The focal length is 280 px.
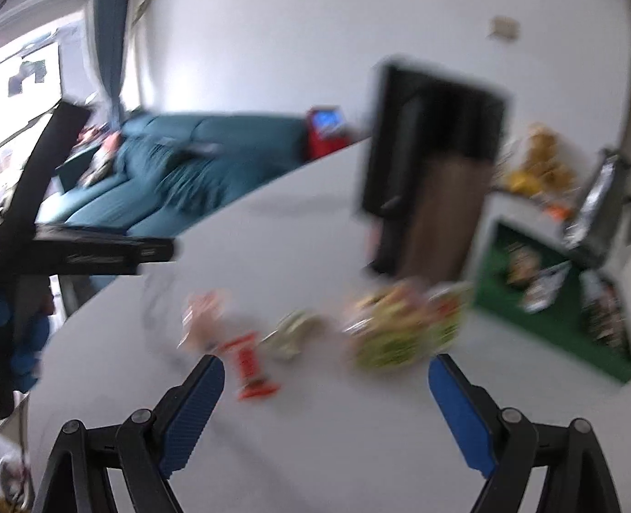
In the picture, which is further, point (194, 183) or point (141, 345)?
point (194, 183)

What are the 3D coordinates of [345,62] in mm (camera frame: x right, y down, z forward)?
(109, -779, 923)

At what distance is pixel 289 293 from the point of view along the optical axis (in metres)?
0.343

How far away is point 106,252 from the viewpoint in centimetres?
14.8

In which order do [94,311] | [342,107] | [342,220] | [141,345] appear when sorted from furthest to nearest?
[342,107] > [342,220] > [94,311] > [141,345]

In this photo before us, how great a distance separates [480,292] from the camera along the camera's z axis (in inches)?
11.65

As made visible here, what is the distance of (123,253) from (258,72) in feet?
4.620

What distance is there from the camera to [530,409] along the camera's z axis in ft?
0.668

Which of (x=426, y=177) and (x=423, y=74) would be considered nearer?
(x=423, y=74)

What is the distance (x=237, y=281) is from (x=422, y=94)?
11.93 inches

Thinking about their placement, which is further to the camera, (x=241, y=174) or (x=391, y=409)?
(x=241, y=174)

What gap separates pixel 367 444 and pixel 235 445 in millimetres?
116

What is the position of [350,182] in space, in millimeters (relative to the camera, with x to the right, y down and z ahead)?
(75, -161, 593)

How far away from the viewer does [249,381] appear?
0.240m

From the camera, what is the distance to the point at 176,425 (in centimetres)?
6.5

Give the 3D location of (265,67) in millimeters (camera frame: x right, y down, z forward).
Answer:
(-256, -942, 1151)

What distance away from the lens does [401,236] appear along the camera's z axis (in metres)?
0.308

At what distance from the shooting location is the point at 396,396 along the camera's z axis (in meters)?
0.238

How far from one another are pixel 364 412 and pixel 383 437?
30 mm

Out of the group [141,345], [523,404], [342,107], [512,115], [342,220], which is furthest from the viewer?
[342,107]

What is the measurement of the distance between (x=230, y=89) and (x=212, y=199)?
30.48 inches

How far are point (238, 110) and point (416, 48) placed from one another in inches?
40.78

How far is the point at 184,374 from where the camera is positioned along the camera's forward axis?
0.819 ft
